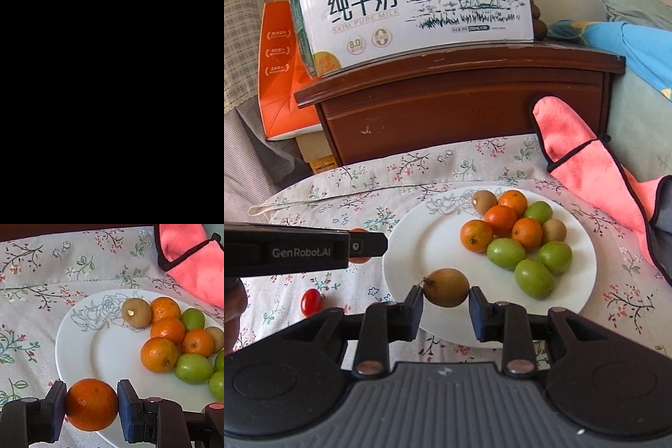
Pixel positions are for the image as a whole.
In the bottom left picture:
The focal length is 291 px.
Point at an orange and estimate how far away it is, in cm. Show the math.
Pixel: (90, 404)
Edge pixels: (91, 378), (91, 432)
Apparent size = 432 - 378 = 54 px
Physical size ≈ 2.8 cm
Distance from the camera = focal length × physical size / apparent size = 291 × 2.8 / 54 = 15.1 cm
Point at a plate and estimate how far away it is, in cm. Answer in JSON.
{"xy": [78, 348], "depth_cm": 23.9}
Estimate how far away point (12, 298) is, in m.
0.285
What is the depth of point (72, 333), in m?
0.247
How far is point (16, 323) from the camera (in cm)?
25.9
